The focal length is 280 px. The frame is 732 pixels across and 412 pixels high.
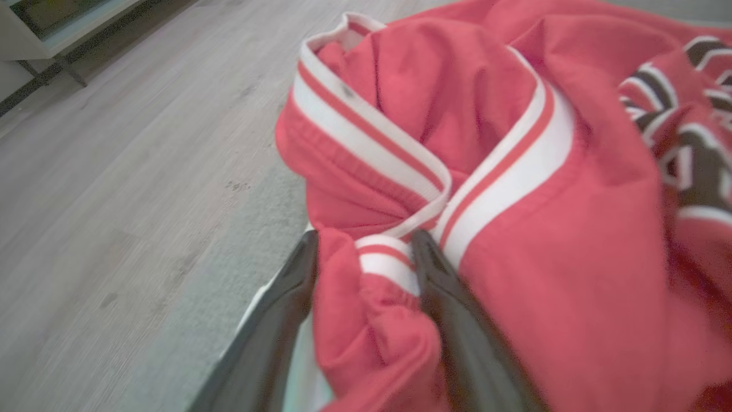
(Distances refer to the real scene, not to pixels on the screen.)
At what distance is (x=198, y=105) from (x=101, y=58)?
0.86 metres

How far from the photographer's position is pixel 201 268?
23.31 inches

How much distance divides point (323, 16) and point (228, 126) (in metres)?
0.70

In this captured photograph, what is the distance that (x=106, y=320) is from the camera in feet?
1.82

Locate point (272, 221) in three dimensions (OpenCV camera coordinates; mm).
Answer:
(-212, 8, 631)

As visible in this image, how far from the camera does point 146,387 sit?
47.6 centimetres

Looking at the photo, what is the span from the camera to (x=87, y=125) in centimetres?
95.5

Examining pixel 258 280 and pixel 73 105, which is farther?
pixel 73 105

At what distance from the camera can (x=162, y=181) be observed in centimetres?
74.7

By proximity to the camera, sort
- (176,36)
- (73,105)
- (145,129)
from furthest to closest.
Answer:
(176,36) → (73,105) → (145,129)

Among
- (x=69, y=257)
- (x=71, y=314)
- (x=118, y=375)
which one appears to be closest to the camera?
(x=118, y=375)

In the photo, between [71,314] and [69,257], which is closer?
[71,314]

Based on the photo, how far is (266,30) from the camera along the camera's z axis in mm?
1170

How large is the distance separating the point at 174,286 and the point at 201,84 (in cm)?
77.9

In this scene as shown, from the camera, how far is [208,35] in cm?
121.6

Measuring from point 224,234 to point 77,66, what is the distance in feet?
4.72

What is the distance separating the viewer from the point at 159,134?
0.86 metres

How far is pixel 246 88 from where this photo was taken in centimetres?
93.5

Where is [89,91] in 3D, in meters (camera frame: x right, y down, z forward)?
(-1.141, -0.521, 1.087)

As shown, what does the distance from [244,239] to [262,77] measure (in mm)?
645

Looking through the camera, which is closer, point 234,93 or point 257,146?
point 257,146

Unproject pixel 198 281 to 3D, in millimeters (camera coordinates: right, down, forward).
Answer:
(-350, 133, 575)

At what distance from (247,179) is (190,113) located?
0.42 m
